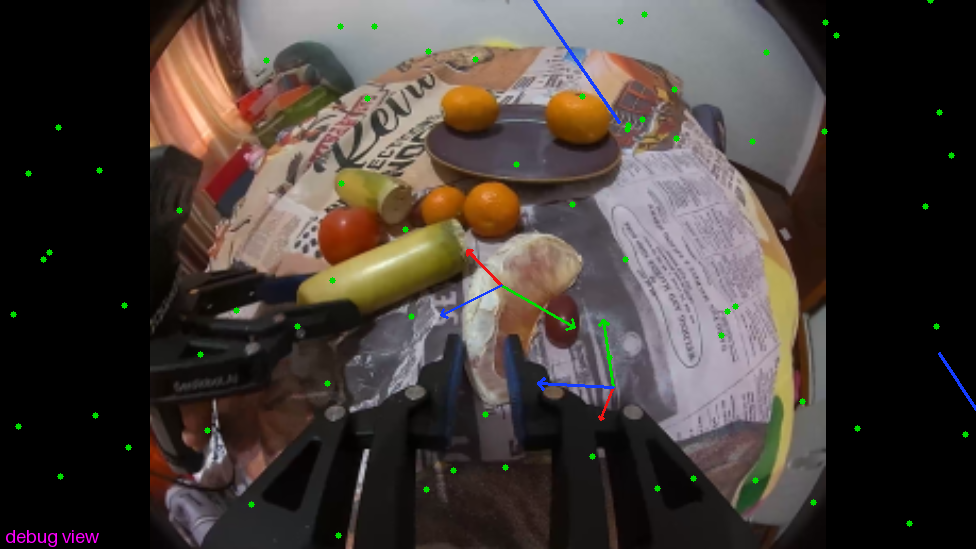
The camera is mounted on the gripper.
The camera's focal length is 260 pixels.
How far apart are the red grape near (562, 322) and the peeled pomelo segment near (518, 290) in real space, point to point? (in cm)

The segment joining the red grape near (562, 322) and the peeled pomelo segment near (518, 290) has a length of 3.1cm.

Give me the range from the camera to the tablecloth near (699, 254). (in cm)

The picture puts the tablecloth near (699, 254) at a depth of 14.6cm.

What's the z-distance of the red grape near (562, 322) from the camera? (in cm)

The depth of the red grape near (562, 322) is 13.2cm.

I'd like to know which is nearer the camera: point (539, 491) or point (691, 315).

Of point (539, 491) and point (691, 315), nearest the camera position is point (539, 491).

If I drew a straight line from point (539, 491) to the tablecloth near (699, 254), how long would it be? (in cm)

In the real scene, point (539, 491) and the tablecloth near (699, 254) are separated by 19.0cm, point to point.

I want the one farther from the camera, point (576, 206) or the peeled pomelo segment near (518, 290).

Checking point (576, 206) against the peeled pomelo segment near (518, 290), the farther from the camera turns out to be point (576, 206).

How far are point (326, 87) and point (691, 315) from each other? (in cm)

The straight-line distance between point (326, 87) and point (691, 315) is 179.9cm.

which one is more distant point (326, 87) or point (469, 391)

Depth comparison of point (326, 87) and point (469, 391): the farther is point (326, 87).

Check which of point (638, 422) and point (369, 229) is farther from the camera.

Of point (638, 422) and point (369, 229), the camera is farther from point (369, 229).

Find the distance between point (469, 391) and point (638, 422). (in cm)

From point (469, 391) to point (638, 422) it is 8.7cm.

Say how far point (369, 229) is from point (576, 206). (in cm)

From point (369, 229) to point (576, 206) it is 15.3cm.

